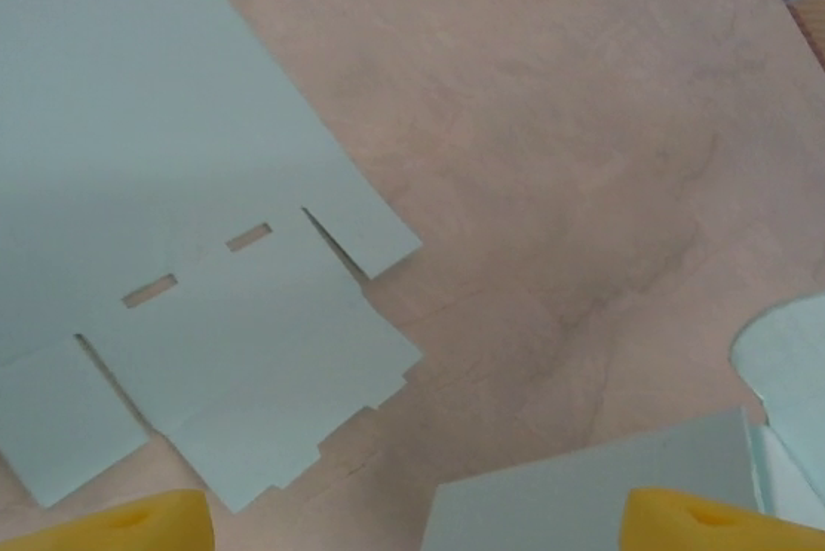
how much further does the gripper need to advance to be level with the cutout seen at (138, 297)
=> 4.9 inches.
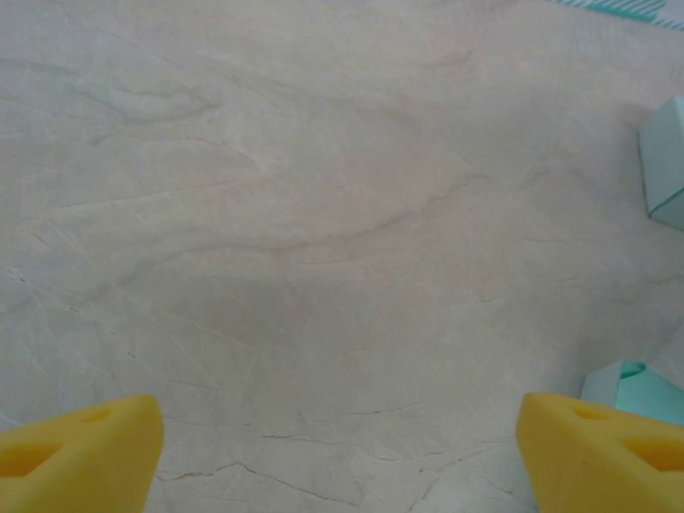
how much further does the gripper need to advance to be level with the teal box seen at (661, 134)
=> 11.4 inches.
